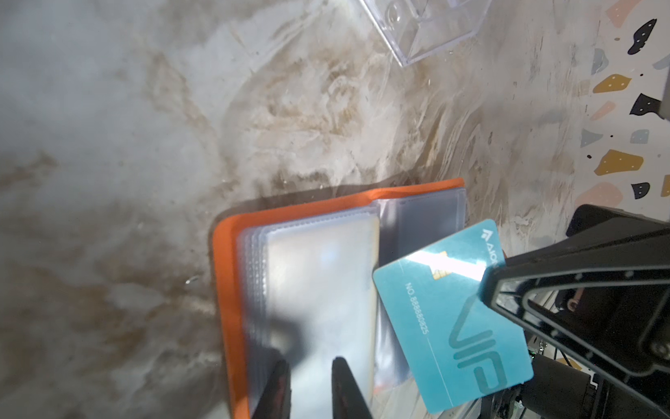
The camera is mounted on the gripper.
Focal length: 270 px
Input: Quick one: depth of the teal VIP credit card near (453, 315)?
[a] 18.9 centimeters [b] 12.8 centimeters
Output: b
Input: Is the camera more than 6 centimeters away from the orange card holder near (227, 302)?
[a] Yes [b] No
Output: a
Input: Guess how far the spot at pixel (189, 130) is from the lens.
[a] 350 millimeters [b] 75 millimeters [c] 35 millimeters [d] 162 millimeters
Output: b
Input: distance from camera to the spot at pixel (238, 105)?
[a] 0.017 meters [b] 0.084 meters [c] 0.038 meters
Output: b
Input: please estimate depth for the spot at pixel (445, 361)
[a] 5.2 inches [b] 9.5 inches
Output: a
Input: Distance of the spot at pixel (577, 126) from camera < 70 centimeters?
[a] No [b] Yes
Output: b
